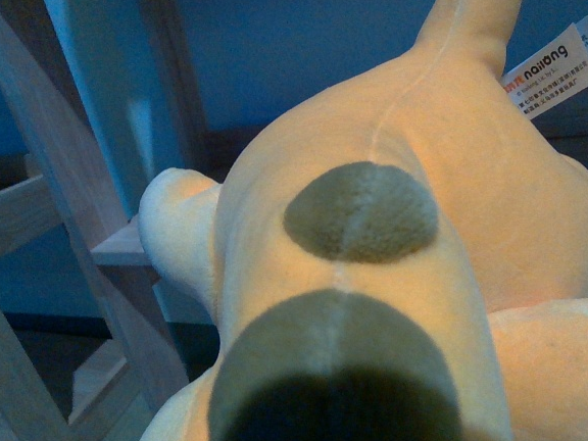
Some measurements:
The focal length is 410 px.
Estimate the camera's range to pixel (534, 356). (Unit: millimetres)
84 mm.
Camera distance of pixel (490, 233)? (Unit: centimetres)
10.1 cm.
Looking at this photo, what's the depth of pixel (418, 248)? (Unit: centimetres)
6.2 cm.
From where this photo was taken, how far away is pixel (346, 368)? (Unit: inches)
2.1 in.
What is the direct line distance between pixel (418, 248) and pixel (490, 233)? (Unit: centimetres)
4.9 cm.
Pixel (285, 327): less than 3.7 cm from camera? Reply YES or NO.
NO.
